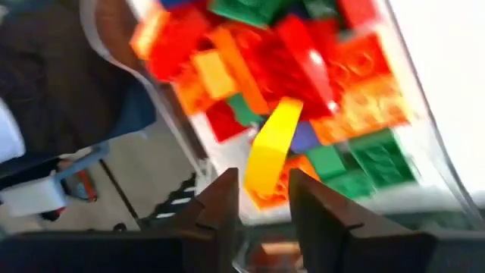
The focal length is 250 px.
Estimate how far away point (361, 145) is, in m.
0.190
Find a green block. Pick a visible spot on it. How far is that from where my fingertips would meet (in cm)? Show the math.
Where the fingertips would meet: at (266, 179), depth ≈ 10.9 cm
Green block: at (374, 148), depth ≈ 18.9 cm
Ahead = object depth − fingertip depth = 18.9 − 10.9 = 8.0 cm
Right of the fingertips ≈ 9.2 cm
Down from the fingertips ≈ -1.0 cm
Straight-line distance = √(ahead² + right² + down²) = √(8.0² + 9.2² + (-1.0)²) = 12.2 cm
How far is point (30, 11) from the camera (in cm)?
55.9
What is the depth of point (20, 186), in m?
0.562
